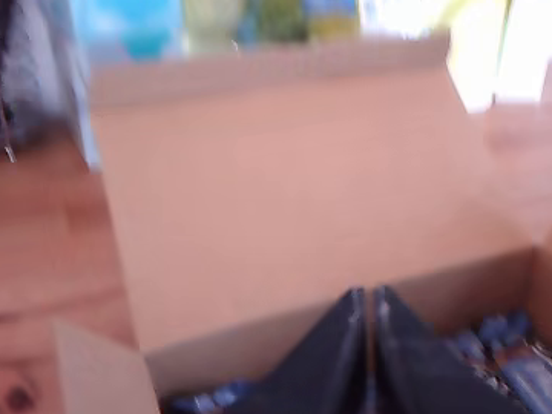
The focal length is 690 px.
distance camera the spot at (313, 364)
Roughly 100 mm.
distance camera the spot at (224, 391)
Roughly 362 mm.
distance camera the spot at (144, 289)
Roughly 352 mm.
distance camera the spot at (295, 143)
Roughly 402 mm.
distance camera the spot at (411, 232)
Roughly 388 mm.
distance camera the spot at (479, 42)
Roughly 732 mm.
